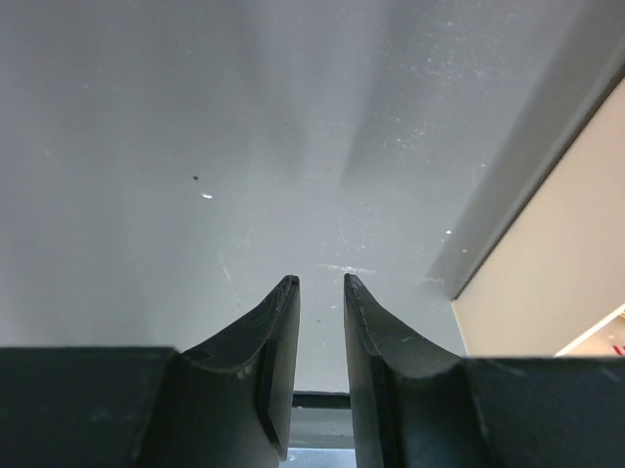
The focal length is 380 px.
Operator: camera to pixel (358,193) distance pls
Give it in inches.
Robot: Roughly 7.4 in.
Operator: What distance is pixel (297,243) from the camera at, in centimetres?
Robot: It's about 21.2 cm away.
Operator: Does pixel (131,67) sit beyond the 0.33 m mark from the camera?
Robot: no
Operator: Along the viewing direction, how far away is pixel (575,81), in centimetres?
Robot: It's 15.1 cm away.
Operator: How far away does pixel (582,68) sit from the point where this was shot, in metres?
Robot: Estimated at 0.147 m.
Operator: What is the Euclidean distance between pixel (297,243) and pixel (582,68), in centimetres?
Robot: My estimate is 14.9 cm.
